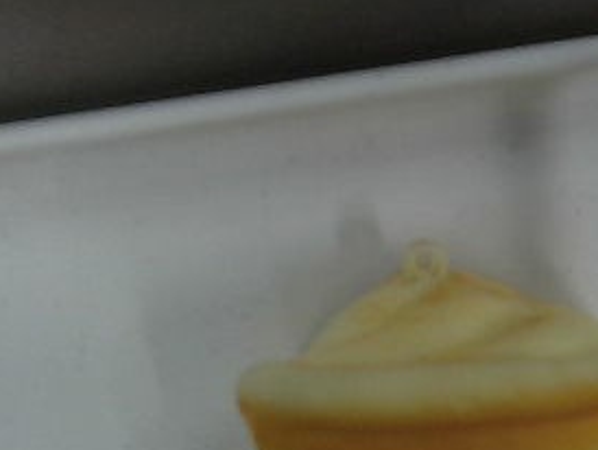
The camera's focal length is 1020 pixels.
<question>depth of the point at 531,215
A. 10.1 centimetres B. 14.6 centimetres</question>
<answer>B</answer>
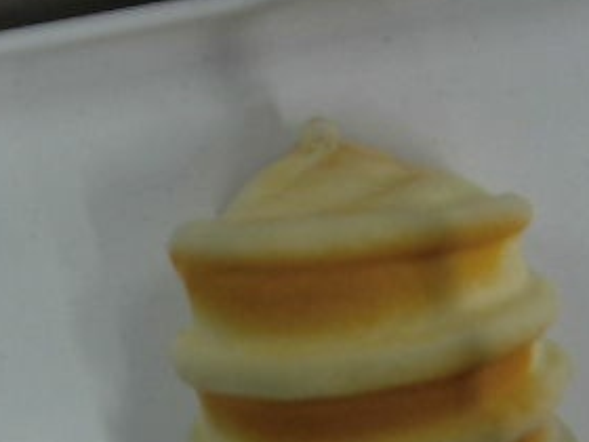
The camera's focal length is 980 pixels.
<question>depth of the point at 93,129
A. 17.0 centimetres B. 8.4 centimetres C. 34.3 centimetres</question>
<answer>A</answer>
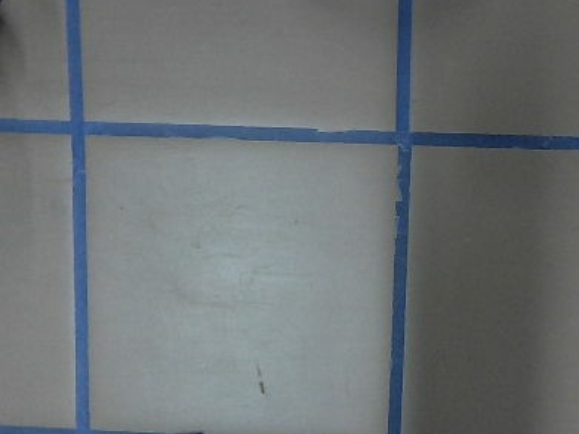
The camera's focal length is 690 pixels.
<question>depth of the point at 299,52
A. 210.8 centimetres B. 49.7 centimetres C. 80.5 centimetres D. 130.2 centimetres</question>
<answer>B</answer>
